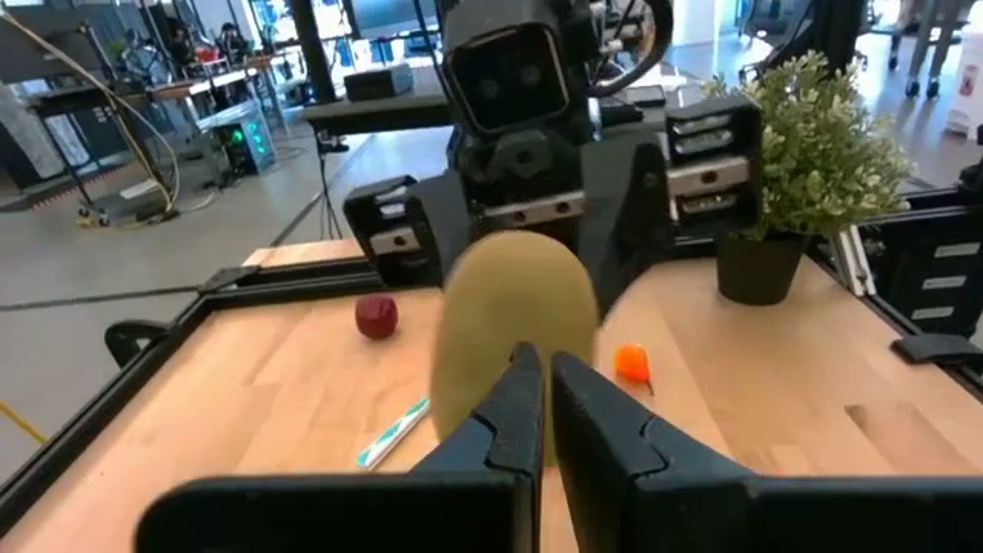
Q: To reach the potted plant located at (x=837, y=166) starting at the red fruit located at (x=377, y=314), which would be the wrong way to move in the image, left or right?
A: Left
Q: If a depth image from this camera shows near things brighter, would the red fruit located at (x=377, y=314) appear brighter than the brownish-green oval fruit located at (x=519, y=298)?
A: No
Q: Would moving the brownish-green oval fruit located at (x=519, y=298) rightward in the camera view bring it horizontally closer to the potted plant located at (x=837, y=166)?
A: Yes
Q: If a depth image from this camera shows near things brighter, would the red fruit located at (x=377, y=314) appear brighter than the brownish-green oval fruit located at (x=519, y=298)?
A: No
